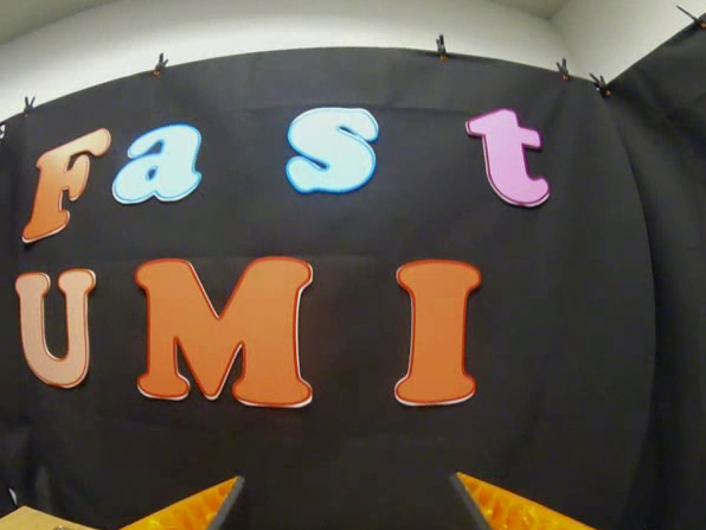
Q: Distance, point x=138, y=345 to point x=95, y=358 in millimetres?
A: 131
Q: Tell me the distance from the viewpoint to point x=222, y=370. Give it in millimetres.
A: 686
Q: What depth does the camera see point x=138, y=345 at in millimetres?
A: 709
Q: how far between point x=222, y=370 and point x=340, y=376
Give it in millimetres.
A: 229
Q: the camera and point x=648, y=396 less than 1100 millimetres apart?
A: Yes
Q: How far back from the lens is point x=164, y=464 in millimetres?
A: 655
